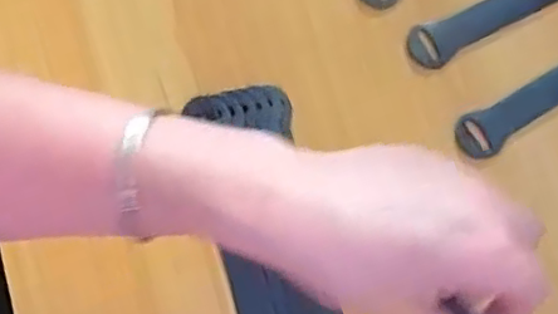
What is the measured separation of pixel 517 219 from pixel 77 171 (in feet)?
0.57

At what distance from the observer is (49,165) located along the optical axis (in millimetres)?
265

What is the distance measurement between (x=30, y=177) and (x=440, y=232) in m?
0.16

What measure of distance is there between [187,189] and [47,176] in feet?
0.19

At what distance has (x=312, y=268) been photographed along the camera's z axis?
26.5 cm

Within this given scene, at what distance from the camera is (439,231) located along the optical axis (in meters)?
0.26

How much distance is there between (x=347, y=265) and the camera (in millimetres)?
263

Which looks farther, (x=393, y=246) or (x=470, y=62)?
(x=470, y=62)

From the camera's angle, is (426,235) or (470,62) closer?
(426,235)

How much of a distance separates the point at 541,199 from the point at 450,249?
0.18 m

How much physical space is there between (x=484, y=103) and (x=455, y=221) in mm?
167

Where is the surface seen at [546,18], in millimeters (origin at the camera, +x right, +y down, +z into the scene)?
(155, -80, 437)

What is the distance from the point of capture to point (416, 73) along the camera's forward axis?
41.8 centimetres

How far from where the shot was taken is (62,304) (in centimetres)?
36.0

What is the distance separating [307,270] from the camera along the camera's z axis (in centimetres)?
26.6

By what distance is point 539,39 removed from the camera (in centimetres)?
43.2

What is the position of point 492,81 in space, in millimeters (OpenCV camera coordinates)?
(120, -42, 419)

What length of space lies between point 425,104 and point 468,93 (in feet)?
0.08

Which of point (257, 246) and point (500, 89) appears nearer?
point (257, 246)

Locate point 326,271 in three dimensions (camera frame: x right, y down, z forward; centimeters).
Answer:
(1.7, 4.3, 26.5)

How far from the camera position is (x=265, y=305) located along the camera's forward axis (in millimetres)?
355
